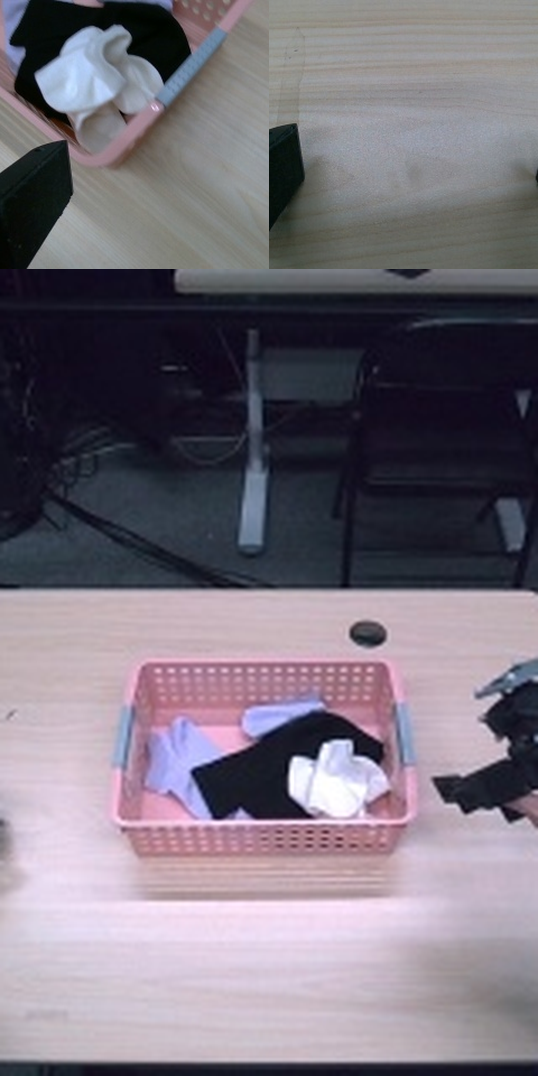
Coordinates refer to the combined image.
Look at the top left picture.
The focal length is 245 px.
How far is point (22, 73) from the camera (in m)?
0.230
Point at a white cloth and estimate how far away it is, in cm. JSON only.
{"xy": [94, 78], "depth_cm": 20.3}
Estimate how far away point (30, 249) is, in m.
0.067
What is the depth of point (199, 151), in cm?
24.3
